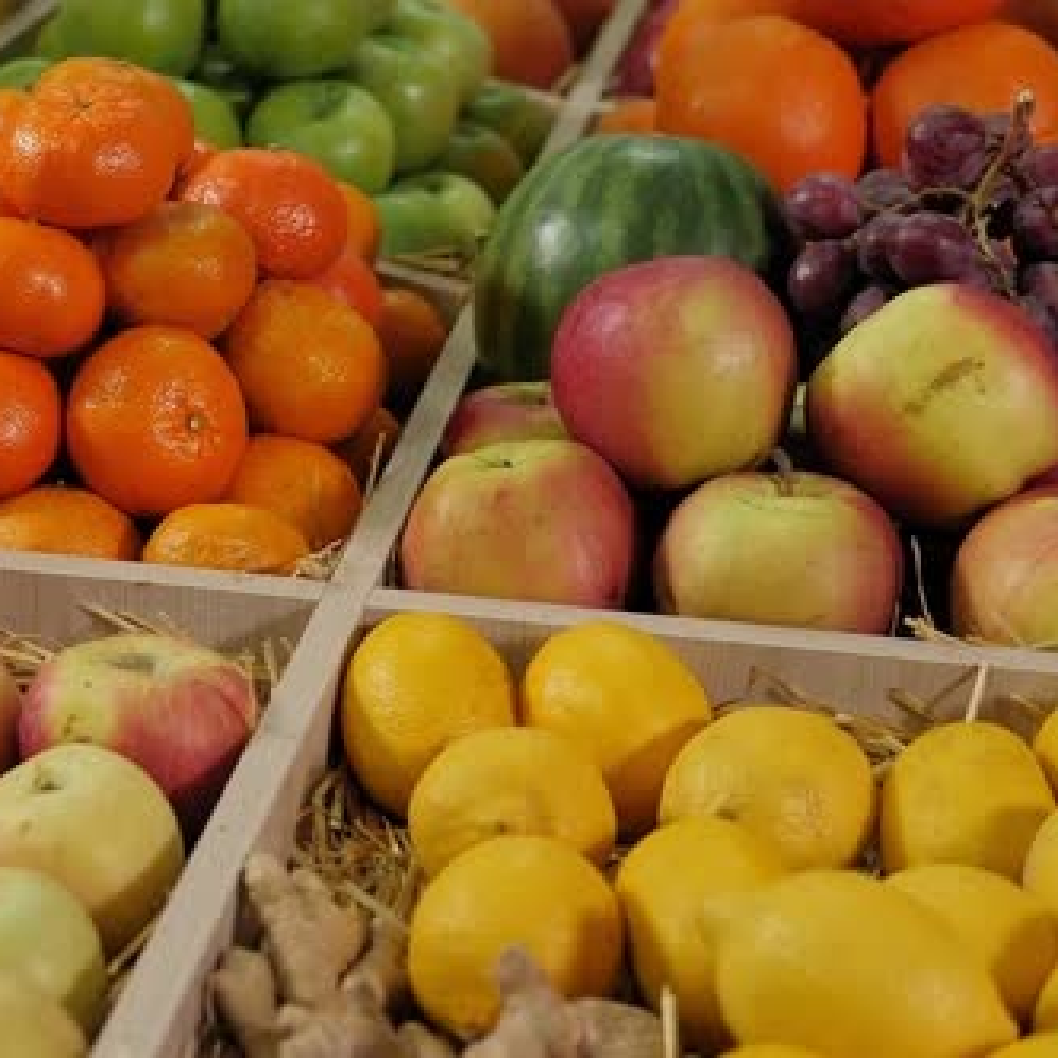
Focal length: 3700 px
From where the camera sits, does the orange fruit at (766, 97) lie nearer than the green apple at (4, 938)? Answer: no
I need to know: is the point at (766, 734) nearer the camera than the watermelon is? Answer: yes
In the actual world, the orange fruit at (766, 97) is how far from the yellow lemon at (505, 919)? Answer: 0.60 m
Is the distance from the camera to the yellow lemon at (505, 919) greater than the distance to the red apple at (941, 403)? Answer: no
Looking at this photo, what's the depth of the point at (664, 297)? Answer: 1.27 m
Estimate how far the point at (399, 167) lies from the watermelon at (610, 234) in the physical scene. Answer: 0.30 m
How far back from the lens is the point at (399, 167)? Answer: 1.69 m
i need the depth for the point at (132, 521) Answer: 1.32 m
